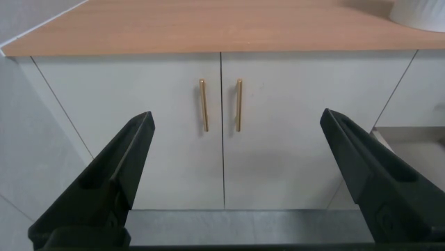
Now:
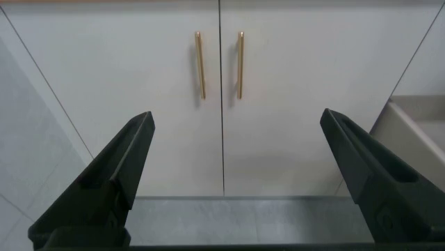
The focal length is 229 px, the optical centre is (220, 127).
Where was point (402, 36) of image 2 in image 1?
[381, 80]
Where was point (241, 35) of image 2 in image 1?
[240, 81]
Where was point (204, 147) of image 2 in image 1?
[206, 168]
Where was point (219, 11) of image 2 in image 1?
[220, 63]
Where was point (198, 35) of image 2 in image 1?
[202, 82]
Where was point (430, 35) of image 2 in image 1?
[405, 79]
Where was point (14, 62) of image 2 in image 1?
[40, 101]
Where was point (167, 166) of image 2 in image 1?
[172, 184]
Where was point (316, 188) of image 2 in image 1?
[310, 202]
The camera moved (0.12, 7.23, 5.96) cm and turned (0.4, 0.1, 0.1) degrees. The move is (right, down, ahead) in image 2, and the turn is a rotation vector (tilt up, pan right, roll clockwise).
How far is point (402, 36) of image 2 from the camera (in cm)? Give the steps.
In image 1: (381, 80)
Lens distortion: small
Corrected for the turn = (381, 80) rotated by (-0.4, -0.1, -0.1) degrees = (380, 81)
Parallax in y = 81 - 36 = 45 px
Pixels from centre = 81 - 127 = -46 px
Depth = (focal length × move down - pixels from centre × move ahead) / parallax = (229 × 7.23 - (-46) × 5.96) / 45 = (1655.67 - (-274.16)) / 45 = 1929.83 / 45 = 42.9 cm
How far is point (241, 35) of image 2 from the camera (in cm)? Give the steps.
In image 1: (240, 81)
Lens distortion: small
Corrected for the turn = (240, 81) rotated by (-0.4, -0.1, -0.1) degrees = (239, 83)
Parallax in y = 83 - 35 = 48 px
Pixels from centre = 83 - 127 = -44 px
Depth = (focal length × move down - pixels from centre × move ahead) / parallax = (229 × 7.23 - (-44) × 5.96) / 48 = (1655.67 - (-262.24)) / 48 = 1917.91 / 48 = 40.0 cm
